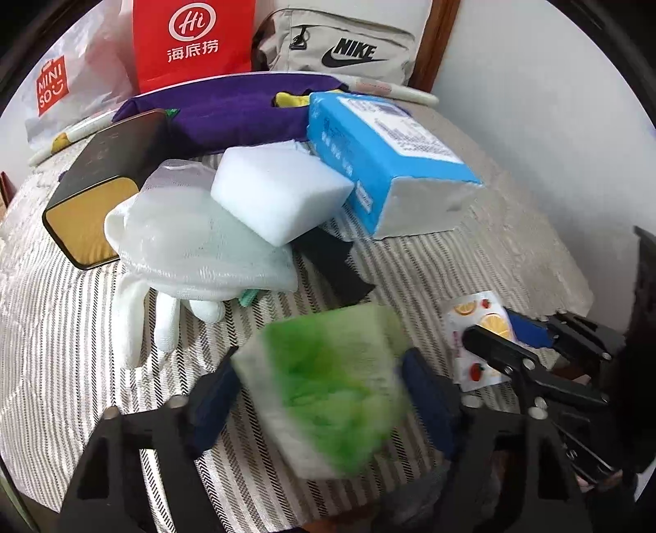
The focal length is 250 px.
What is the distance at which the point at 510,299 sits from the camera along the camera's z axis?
17.4 cm

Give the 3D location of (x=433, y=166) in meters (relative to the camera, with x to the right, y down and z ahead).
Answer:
(0.070, -0.076, 0.137)

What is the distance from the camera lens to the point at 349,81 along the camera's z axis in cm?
35.9

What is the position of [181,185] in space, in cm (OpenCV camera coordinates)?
(-7.3, -5.1, 10.7)

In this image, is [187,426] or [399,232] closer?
[187,426]

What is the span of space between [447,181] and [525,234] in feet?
0.66

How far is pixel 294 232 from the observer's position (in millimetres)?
119

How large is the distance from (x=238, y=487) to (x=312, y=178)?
0.521 ft

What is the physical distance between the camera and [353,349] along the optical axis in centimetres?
9.8

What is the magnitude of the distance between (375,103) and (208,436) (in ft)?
0.88

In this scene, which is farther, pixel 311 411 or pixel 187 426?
pixel 311 411

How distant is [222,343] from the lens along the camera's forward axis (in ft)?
0.40

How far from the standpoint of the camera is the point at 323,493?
0.09 m

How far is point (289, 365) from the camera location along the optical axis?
0.09m

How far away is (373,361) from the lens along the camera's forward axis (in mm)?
96

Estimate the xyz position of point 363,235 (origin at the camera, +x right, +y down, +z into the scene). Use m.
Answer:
(0.028, -0.035, 0.175)

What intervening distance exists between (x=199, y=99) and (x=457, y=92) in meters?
0.64

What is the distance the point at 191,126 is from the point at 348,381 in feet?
0.79

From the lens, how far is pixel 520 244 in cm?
22.1

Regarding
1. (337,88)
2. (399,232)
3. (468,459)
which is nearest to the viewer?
(468,459)

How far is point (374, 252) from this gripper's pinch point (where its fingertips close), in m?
0.08

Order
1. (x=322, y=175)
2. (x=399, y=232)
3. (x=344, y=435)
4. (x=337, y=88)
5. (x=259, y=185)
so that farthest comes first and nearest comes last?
1. (x=337, y=88)
2. (x=399, y=232)
3. (x=322, y=175)
4. (x=259, y=185)
5. (x=344, y=435)

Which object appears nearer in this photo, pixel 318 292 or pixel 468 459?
pixel 468 459

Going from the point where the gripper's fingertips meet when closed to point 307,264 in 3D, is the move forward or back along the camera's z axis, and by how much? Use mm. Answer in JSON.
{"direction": "forward", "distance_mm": 25}

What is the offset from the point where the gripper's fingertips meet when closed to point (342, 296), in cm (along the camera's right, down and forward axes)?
(1.1, -2.8, 1.7)

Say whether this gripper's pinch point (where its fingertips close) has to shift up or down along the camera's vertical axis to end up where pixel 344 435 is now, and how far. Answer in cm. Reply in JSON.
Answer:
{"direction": "down", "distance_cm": 2.1}

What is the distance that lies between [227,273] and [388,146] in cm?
12.3
